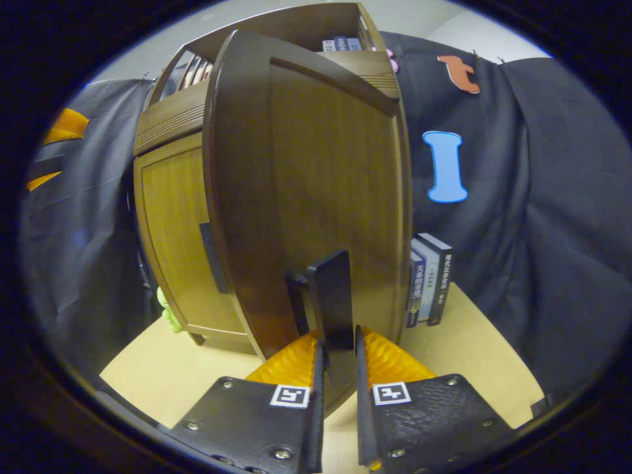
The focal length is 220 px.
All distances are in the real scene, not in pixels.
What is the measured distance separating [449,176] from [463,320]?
131 millimetres

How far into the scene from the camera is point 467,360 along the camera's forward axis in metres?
0.079

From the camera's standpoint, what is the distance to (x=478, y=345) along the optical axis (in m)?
0.085

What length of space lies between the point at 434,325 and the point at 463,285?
0.318 feet

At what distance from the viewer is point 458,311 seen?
12.3cm

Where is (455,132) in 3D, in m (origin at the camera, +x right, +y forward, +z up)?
(0.116, 0.133, 0.104)

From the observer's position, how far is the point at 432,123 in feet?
0.439

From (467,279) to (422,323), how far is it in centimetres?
10.2

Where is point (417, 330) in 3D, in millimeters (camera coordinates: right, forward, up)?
(66, 117, -71)

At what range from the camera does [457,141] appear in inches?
5.30

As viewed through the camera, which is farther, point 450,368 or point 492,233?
point 492,233

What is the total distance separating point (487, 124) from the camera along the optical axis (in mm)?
123

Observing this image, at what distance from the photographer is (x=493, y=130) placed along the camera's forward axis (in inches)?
4.84

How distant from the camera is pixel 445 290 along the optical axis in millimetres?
105

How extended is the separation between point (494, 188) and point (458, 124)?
7.4cm

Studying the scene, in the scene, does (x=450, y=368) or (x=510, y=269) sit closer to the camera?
(x=450, y=368)

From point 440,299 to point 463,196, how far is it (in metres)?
0.108

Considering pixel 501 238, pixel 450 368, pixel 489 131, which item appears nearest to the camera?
pixel 450 368

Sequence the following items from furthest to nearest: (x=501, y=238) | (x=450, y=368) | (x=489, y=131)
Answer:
(x=501, y=238) > (x=489, y=131) > (x=450, y=368)

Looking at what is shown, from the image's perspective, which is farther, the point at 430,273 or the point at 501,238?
the point at 501,238

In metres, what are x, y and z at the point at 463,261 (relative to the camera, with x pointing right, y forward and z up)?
(0.143, 0.171, -0.026)

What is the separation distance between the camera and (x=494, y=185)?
13.9 centimetres

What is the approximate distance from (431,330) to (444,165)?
0.145 m
